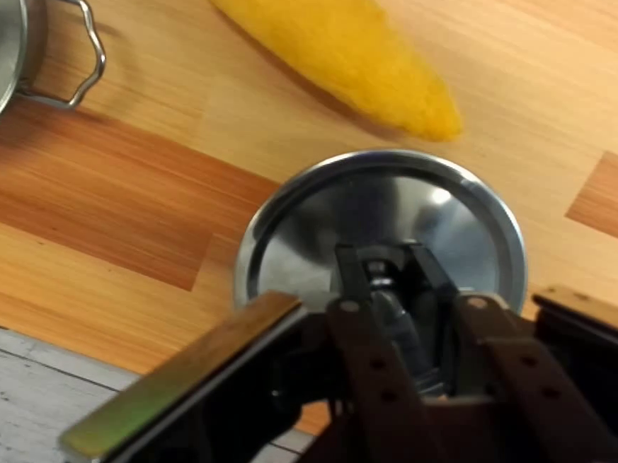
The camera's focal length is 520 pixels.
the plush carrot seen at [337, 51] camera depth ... 0.186 meters
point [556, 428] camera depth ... 0.080 meters
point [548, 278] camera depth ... 0.240 meters
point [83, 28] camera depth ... 0.205 meters
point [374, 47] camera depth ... 0.186 meters
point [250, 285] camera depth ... 0.192 meters
